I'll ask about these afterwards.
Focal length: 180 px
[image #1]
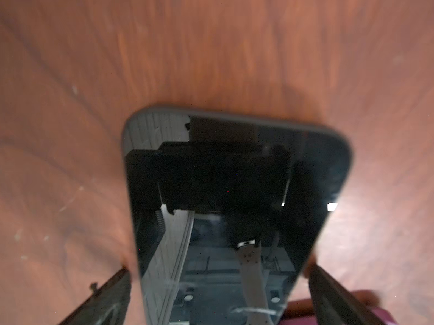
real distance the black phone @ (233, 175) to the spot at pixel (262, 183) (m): 0.012
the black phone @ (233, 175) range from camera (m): 0.071
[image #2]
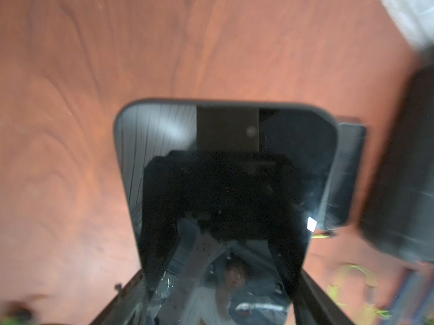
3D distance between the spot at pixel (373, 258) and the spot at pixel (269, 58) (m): 0.405
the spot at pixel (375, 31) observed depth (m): 0.270
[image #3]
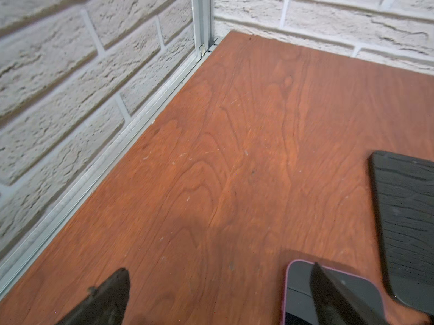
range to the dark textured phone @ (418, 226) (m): 0.166
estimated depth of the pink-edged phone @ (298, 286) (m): 0.140
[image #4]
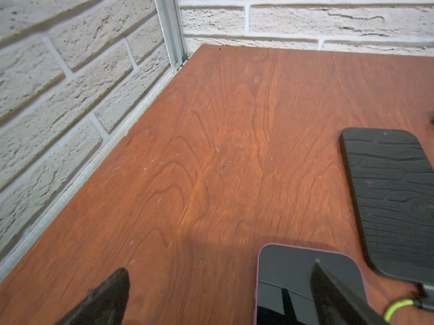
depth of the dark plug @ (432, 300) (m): 0.111
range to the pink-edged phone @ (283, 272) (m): 0.132
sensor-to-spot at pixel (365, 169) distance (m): 0.178
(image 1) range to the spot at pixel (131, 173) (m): 0.072
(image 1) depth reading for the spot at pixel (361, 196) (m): 0.078
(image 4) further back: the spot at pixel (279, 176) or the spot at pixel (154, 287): spot at pixel (279, 176)
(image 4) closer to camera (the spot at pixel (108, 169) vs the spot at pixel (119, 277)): spot at pixel (119, 277)
